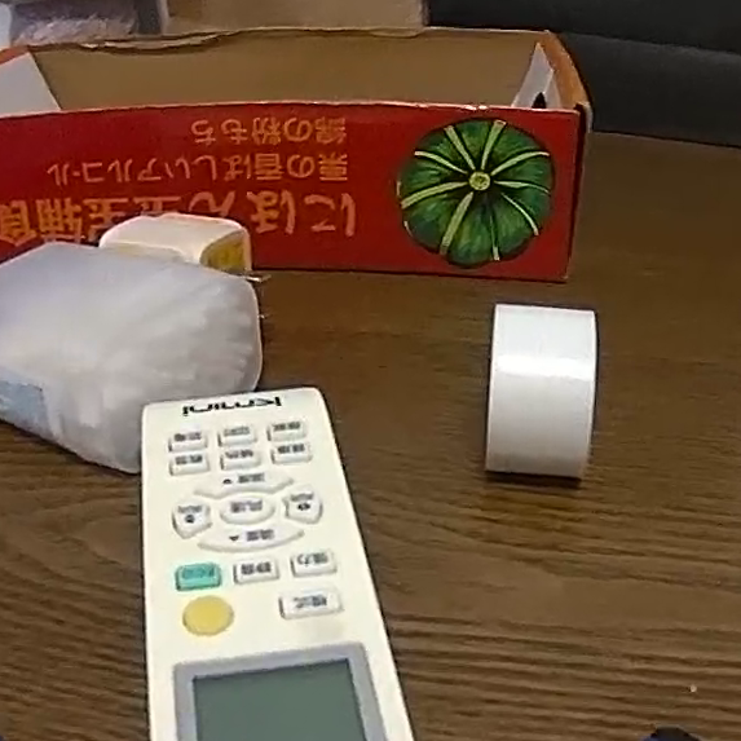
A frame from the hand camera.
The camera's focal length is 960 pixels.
gripper aperture needed for the smooth white tape roll near x=543, y=353, in inches?
Answer: About 1.0 inches
What's the span of the smooth white tape roll near x=543, y=353 along its longest direction, in inches?
Answer: About 1.6 inches
what depth is the long white remote near x=270, y=674 at
Answer in inches.
Answer: About 7.0 inches
Which is more close to camera, the red cardboard box near x=357, y=149 or the smooth white tape roll near x=543, y=353?
Answer: The smooth white tape roll
